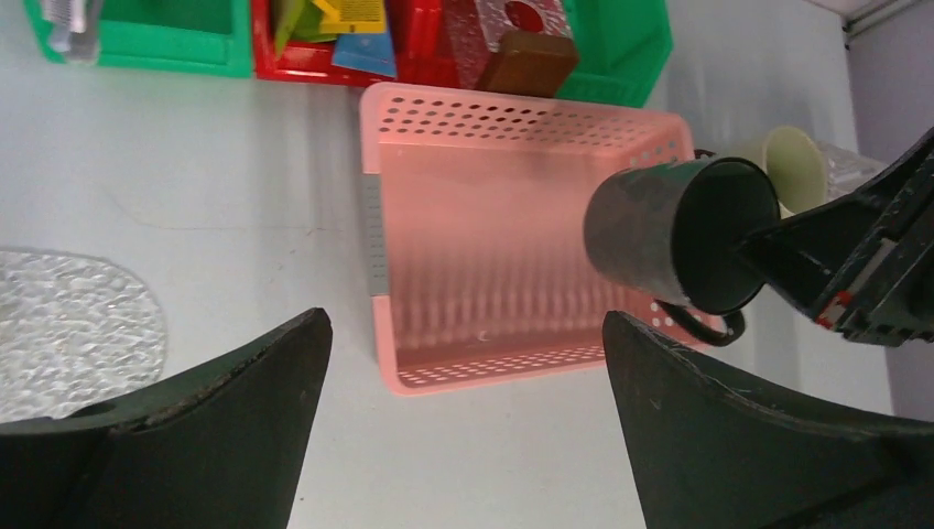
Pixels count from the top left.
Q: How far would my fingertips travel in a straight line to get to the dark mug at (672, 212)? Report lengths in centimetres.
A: 15.7
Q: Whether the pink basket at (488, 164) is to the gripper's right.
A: yes
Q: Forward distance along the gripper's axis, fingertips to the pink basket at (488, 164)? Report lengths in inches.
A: 10.6
